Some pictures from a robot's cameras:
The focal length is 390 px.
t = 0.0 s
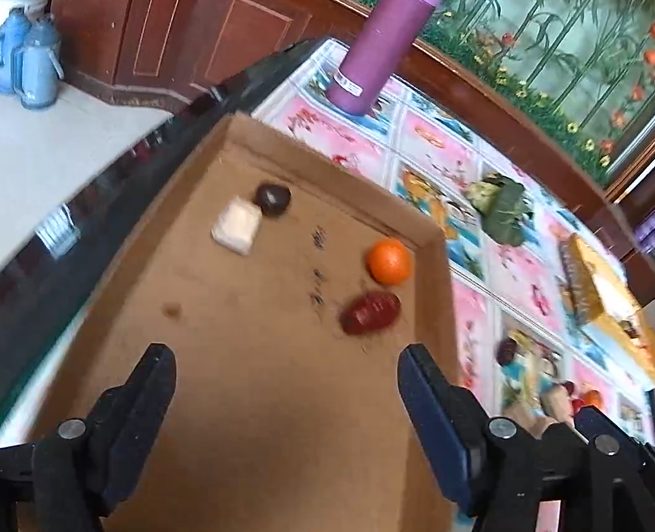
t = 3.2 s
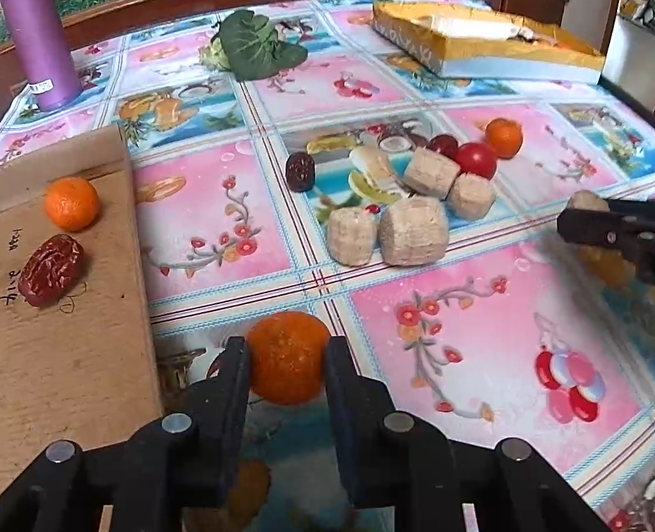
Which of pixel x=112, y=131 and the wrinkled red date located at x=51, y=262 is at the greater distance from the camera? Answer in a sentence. Measured from the camera, the farther of pixel x=112, y=131 and the wrinkled red date located at x=51, y=262 is pixel x=112, y=131.
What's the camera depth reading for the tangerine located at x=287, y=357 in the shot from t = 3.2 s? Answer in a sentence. The camera sees the tangerine located at x=287, y=357 in the shot from t = 3.2 s at a depth of 11.6 cm.
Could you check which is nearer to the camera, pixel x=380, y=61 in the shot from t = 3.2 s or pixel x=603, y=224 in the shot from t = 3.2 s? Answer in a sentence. In the depth comparison of pixel x=380, y=61 in the shot from t = 3.2 s and pixel x=603, y=224 in the shot from t = 3.2 s, the closer one is pixel x=603, y=224 in the shot from t = 3.2 s.
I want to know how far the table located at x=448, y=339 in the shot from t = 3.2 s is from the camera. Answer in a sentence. The distance between the lens and the table located at x=448, y=339 in the shot from t = 3.2 s is 17.7 cm.
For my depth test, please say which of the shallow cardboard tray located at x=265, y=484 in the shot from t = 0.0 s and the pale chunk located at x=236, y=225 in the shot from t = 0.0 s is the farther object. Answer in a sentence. Of the shallow cardboard tray located at x=265, y=484 in the shot from t = 0.0 s and the pale chunk located at x=236, y=225 in the shot from t = 0.0 s, the more remote from the camera is the pale chunk.
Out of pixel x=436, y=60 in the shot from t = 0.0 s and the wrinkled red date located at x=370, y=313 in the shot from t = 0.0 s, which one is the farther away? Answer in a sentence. Of pixel x=436, y=60 in the shot from t = 0.0 s and the wrinkled red date located at x=370, y=313 in the shot from t = 0.0 s, the one farther from the camera is pixel x=436, y=60 in the shot from t = 0.0 s.
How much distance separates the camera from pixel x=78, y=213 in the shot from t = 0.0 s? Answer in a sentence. Pixel x=78, y=213 in the shot from t = 0.0 s has a depth from the camera of 21.0 cm.
